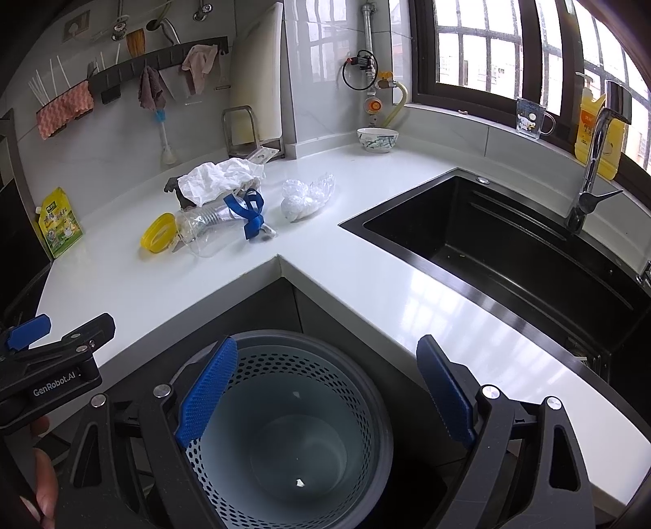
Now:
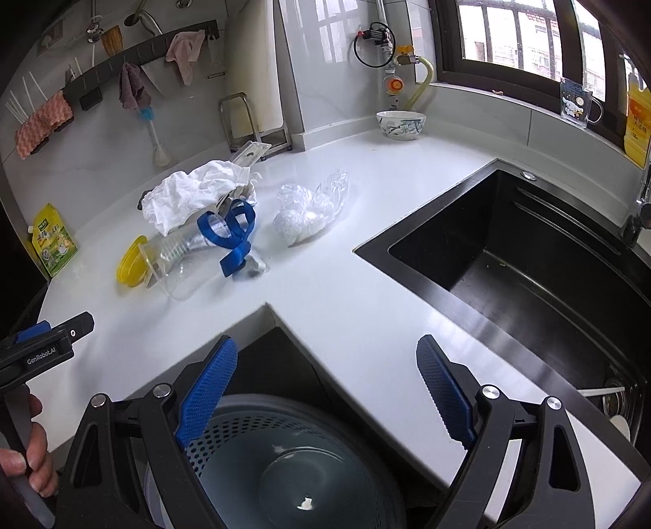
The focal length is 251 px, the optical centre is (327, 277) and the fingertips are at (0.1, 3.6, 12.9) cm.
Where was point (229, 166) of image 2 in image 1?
[246, 163]
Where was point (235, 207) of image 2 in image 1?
[249, 195]
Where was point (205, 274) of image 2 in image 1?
[226, 240]
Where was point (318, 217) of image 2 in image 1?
[313, 202]
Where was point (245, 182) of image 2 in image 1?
[260, 175]
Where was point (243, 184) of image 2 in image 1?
[258, 176]
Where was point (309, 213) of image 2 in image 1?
[308, 198]
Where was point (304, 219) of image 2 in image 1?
[304, 201]
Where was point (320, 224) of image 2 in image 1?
[315, 207]
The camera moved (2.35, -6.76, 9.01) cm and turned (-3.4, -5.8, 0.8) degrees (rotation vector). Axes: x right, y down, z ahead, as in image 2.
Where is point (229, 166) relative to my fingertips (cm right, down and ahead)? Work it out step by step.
In image 1: (246, 163)
Lens distortion: noticeable, but triangulation still works here
Corrected for the turn = (246, 163) rotated by (3.4, 5.8, -0.8) degrees = (270, 149)
Disparity in x = 270 - 229 = 41 px
Pixels from centre = 270 - 327 = -57 px
Depth = (focal length · move right - pixels from centre · move ahead) / disparity = (251 · 2.35 - (-57) · 9.01) / 41 = (589.85 - (-513.57)) / 41 = 1103.42 / 41 = 26.9 cm
Right of the camera ≈ -11.9 cm
Down from the camera ≈ -13.7 cm
From the fingertips = (right, down, depth) - fingertips = (-11.9, -13.7, 26.9) - (0.1, 3.6, 12.9) = (-12.0, -17.3, 14.0) cm
Would closing now pinch that exact spot? no
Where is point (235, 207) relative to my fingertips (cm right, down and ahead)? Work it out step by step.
In image 1: (249, 195)
Lens distortion: small
Corrected for the turn = (249, 195) rotated by (3.4, 5.8, -0.8) degrees = (274, 181)
Disparity in x = 274 - 235 = 39 px
Pixels from centre = 274 - 327 = -53 px
Depth = (focal length · move right - pixels from centre · move ahead) / disparity = (251 · 2.35 - (-53) · 9.01) / 39 = (589.85 - (-477.53)) / 39 = 1067.38 / 39 = 27.4 cm
Right of the camera ≈ -10.8 cm
Down from the camera ≈ -8.3 cm
From the fingertips = (right, down, depth) - fingertips = (-10.8, -8.3, 27.4) - (0.1, 3.6, 12.9) = (-10.9, -11.9, 14.5) cm
Would closing now pinch that exact spot? no
